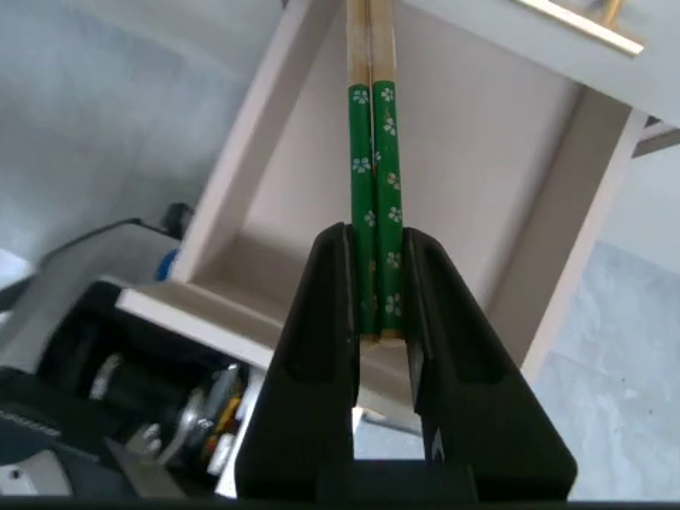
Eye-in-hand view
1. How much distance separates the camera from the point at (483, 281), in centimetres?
About 57 centimetres.
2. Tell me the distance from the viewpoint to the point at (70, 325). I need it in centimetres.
About 72 centimetres.
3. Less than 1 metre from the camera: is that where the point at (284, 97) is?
Yes.
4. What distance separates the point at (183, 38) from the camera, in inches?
About 28 inches.
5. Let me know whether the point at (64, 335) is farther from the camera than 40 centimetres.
Yes.
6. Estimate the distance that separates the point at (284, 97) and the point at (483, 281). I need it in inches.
About 13 inches.
